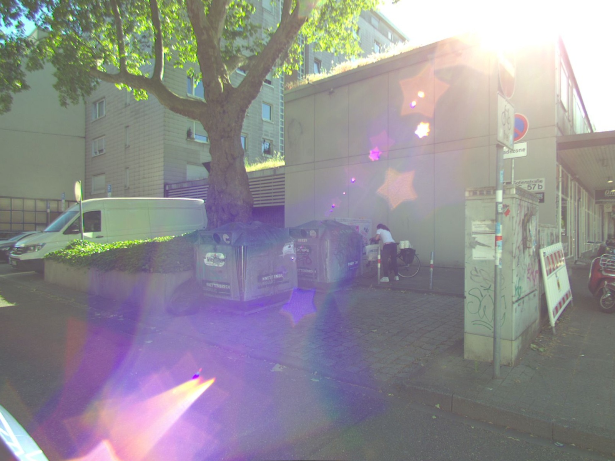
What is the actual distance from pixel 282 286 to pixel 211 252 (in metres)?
1.46

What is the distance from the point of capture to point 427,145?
12.6m

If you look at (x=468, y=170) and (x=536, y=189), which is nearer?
(x=536, y=189)

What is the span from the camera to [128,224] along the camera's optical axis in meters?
13.9

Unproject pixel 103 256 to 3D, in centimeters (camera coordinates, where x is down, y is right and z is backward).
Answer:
(60, -474, -893)

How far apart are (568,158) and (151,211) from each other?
14308 millimetres

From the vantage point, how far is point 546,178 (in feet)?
34.1

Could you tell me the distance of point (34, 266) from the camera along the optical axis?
11781 millimetres

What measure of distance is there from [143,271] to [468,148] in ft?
31.7

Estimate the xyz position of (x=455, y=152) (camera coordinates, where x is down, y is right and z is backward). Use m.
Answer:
(-2.36, 4.61, -11.93)

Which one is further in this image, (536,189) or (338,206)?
(338,206)

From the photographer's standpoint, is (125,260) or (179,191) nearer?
(125,260)

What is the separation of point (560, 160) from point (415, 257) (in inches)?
185

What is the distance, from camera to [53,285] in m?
10.9

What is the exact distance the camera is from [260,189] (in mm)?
17738

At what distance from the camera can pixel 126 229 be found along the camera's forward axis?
13.8m

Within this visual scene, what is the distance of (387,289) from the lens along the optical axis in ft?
30.0

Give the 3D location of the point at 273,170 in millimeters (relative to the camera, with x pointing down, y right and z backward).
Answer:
(-2594, -1494, -17040)

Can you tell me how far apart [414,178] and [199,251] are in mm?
8116

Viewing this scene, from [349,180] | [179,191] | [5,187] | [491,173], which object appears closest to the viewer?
[491,173]

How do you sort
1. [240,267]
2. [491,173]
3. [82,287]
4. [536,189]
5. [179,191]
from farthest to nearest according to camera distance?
[179,191]
[491,173]
[536,189]
[82,287]
[240,267]

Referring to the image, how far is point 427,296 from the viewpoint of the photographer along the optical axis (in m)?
8.41

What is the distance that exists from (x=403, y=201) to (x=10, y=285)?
41.3 ft
